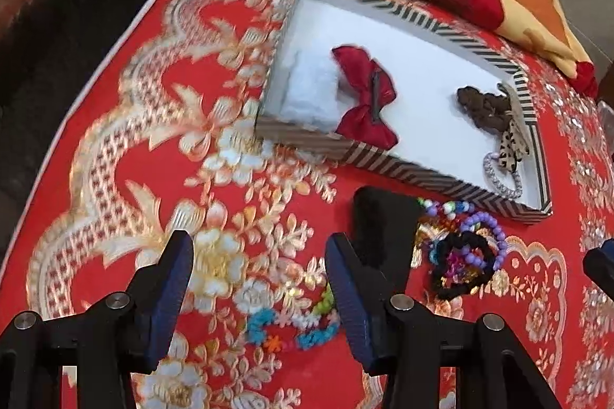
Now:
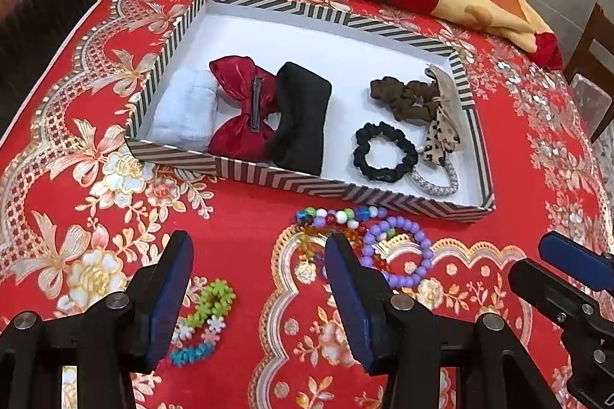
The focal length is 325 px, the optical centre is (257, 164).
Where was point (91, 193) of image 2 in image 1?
[204, 167]
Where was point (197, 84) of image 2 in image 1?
[321, 68]
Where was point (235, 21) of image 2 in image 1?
[333, 10]
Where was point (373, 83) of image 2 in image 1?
[460, 91]
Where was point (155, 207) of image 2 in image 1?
[278, 187]
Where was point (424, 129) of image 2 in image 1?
[497, 137]
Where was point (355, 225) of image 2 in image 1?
[453, 216]
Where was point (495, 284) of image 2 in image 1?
[543, 280]
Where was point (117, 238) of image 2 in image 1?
[237, 217]
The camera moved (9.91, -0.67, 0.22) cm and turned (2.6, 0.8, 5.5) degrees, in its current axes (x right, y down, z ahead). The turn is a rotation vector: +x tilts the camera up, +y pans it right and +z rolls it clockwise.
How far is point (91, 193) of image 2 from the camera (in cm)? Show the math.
In image 1: (204, 167)
Lens distortion: too large to triangulate
Depth by eye ≈ 25.7 cm
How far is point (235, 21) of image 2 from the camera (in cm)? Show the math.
In image 1: (333, 10)
Lens distortion: too large to triangulate
Depth by eye ≈ 37.4 cm
